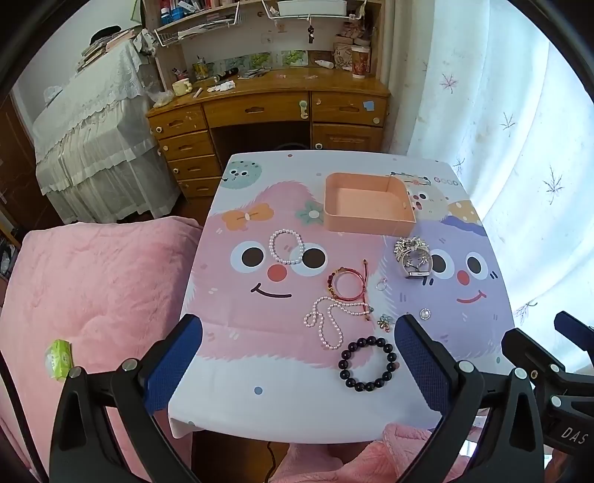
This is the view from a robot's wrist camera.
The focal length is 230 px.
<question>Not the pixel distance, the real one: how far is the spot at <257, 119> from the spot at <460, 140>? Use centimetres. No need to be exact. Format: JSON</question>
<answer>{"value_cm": 84}</answer>
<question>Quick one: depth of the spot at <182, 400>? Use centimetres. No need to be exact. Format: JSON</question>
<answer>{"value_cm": 29}</answer>
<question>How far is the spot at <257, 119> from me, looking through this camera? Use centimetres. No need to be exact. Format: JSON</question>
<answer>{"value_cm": 92}</answer>
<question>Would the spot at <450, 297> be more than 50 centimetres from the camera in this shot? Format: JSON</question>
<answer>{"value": false}</answer>
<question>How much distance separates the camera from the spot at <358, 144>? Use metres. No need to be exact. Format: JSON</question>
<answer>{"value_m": 0.99}</answer>
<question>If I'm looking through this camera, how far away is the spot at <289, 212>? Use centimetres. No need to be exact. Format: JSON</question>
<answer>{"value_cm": 48}</answer>
